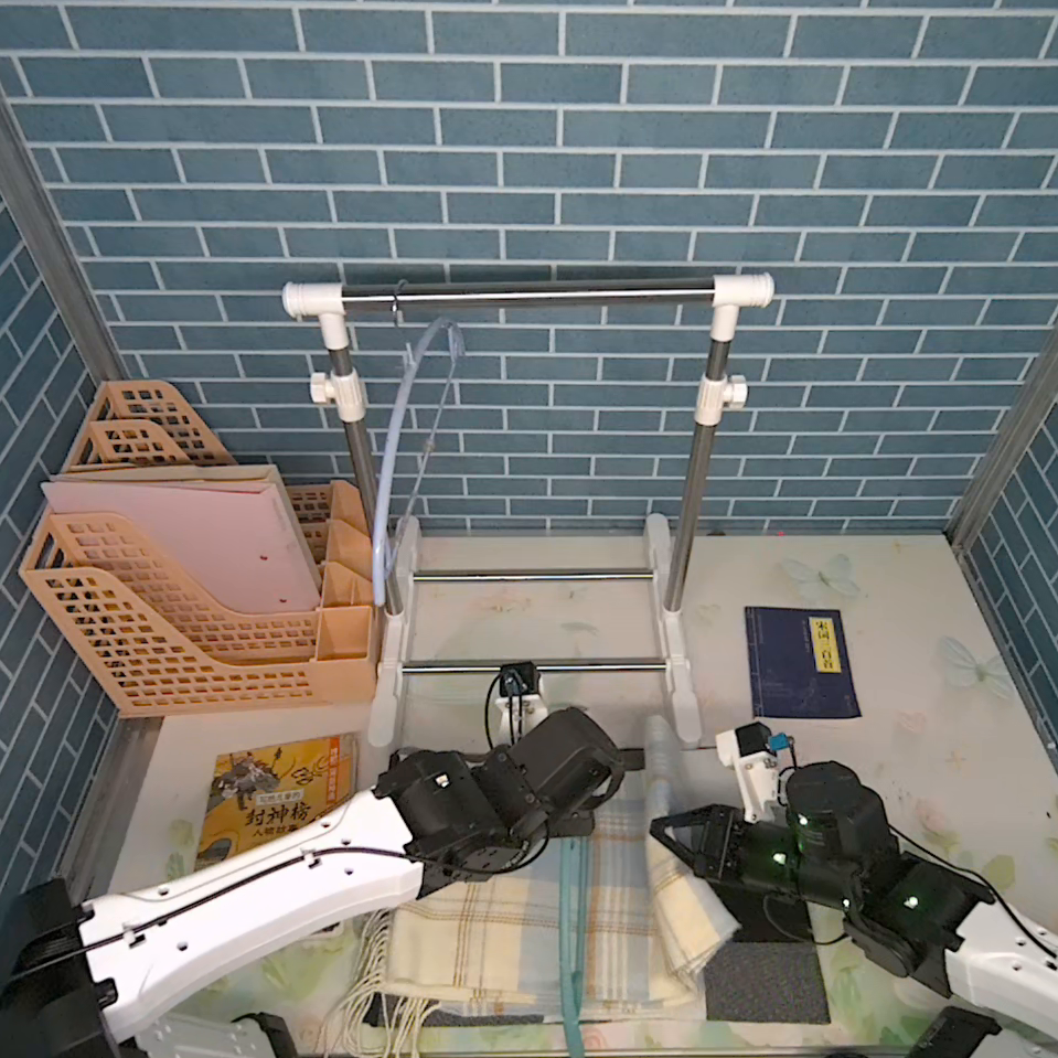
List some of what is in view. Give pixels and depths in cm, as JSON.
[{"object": "dark blue book", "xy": [801, 661], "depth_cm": 108.6}, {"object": "pink folder", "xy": [237, 547], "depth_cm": 92.0}, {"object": "orange plastic file organizer", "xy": [149, 642], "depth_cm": 91.7}]
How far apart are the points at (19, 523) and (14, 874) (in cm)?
37.5
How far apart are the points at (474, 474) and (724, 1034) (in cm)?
77.8
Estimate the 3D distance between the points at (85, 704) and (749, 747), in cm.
79.5
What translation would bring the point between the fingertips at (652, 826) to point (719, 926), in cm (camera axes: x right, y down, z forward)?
5.7, 8.1, -4.0
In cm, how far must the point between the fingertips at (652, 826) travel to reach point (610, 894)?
12.1
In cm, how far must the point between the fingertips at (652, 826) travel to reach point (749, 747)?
12.6
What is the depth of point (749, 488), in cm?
120.0
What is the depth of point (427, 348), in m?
0.815
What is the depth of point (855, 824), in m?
0.597
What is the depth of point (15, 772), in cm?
87.1
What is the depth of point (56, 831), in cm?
94.3
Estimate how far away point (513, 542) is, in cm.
124.3
